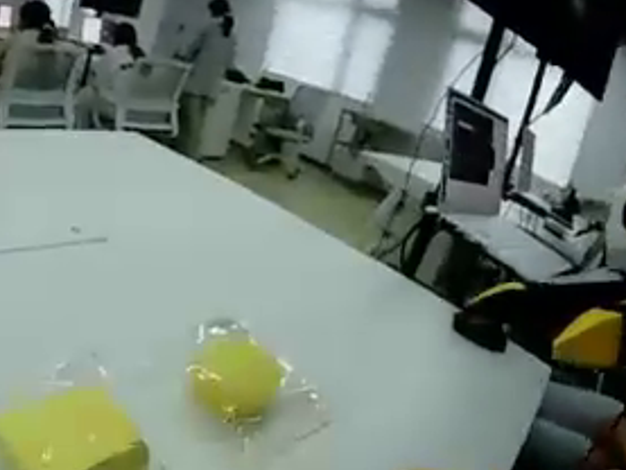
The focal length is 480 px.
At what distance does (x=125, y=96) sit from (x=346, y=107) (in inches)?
106.44

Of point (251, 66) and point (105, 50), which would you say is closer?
point (105, 50)

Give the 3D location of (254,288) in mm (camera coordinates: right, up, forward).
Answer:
(-78, -71, 632)

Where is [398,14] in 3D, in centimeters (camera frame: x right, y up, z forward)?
(106.1, 242.4, 490.2)

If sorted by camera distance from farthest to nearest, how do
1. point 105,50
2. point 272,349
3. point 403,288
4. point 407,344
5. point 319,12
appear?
point 319,12
point 105,50
point 403,288
point 407,344
point 272,349

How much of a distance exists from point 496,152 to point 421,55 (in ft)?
13.83

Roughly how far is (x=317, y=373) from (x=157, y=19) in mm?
6962

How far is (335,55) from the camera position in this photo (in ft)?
17.34

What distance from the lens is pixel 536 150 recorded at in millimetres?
4215

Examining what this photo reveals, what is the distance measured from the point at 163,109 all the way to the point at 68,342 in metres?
3.13

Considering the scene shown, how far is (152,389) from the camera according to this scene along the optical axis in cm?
38.3

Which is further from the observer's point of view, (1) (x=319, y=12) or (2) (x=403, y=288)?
(1) (x=319, y=12)

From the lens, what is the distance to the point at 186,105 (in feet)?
12.18

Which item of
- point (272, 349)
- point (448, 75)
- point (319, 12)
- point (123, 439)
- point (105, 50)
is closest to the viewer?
point (123, 439)

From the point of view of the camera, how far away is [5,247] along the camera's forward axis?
50.0 centimetres

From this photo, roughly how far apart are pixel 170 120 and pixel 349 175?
2.27 m

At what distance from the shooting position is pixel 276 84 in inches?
202.34

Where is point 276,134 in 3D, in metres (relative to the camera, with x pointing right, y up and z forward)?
(-0.344, 1.018, 4.785)

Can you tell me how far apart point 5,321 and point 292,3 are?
588.3 centimetres

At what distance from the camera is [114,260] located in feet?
1.86

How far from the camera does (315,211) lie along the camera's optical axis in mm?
3934

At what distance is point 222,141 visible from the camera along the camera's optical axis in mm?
4454

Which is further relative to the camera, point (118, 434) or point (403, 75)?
point (403, 75)
